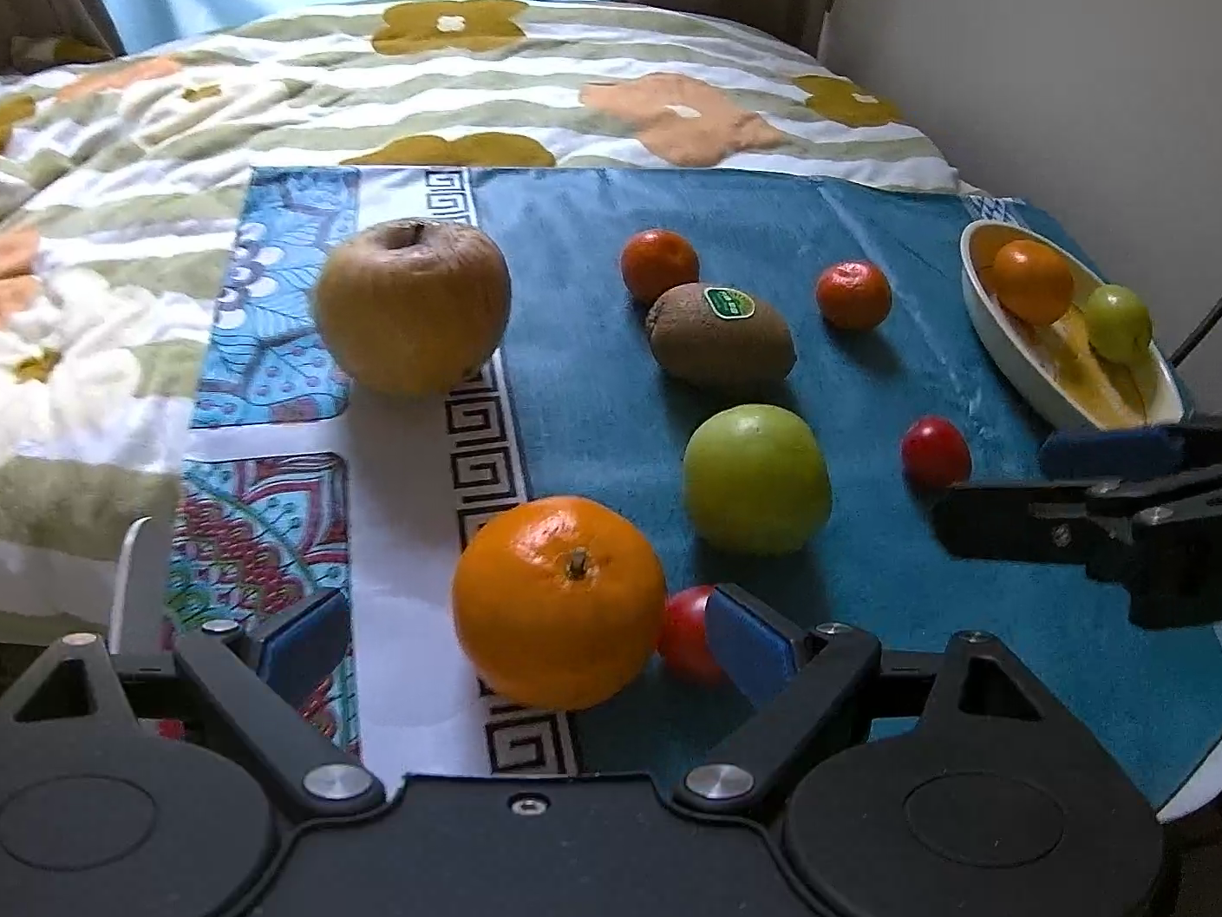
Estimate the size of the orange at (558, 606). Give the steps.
True size ≈ 5.9 cm
Edges: (558, 496), (558, 710)
Apparent size = 710 - 496 = 214 px
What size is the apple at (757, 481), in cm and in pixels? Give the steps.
True size ≈ 4.8 cm
Edges: (757, 404), (757, 553)
Apparent size = 553 - 404 = 149 px
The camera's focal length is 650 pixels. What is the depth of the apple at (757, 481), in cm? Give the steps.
Depth = focal length * true size / apparent size = 650 * 4.8 / 149 = 20.9 cm
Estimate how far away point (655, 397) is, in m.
0.264
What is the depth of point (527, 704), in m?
0.171
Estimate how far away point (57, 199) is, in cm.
65.6
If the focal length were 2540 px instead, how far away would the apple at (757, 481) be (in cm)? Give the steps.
Depth = focal length * true size / apparent size = 2540 * 4.8 / 149 = 81.8 cm
